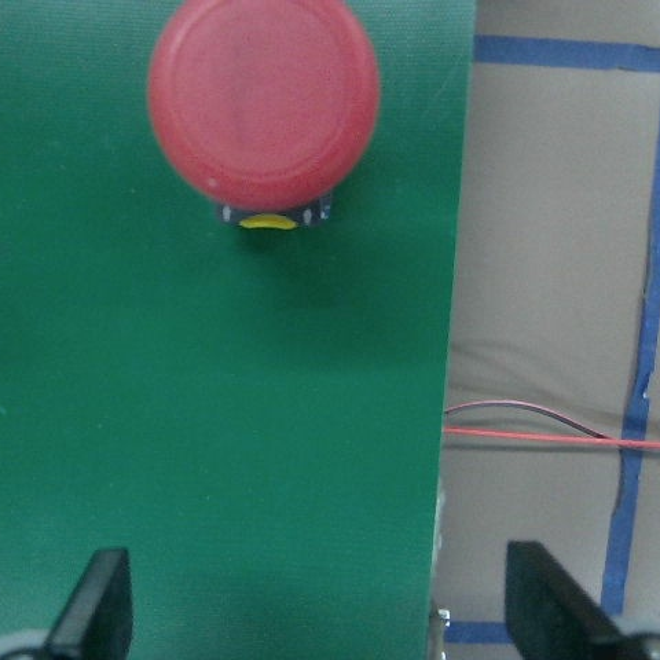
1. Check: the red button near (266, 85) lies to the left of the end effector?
yep
